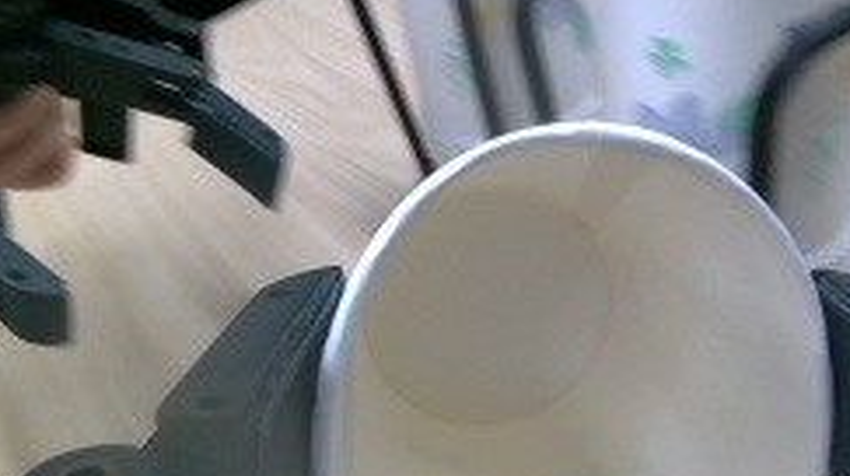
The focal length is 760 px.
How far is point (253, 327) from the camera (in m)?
0.083
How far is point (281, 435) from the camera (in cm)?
7.0
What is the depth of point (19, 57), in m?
0.221
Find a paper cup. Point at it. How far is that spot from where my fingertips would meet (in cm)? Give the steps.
Where the fingertips would meet: pixel (569, 316), depth ≈ 11.2 cm
Paper cup: pixel (575, 397), depth ≈ 13.7 cm
Ahead = object depth - fingertip depth = 13.7 - 11.2 = 2.5 cm
Right of the fingertips ≈ 0.3 cm
Down from the fingertips ≈ 1.6 cm
Total distance = sqrt(ahead^2 + right^2 + down^2) = sqrt(2.5^2 + 0.3^2 + 1.6^2) = 3.0 cm
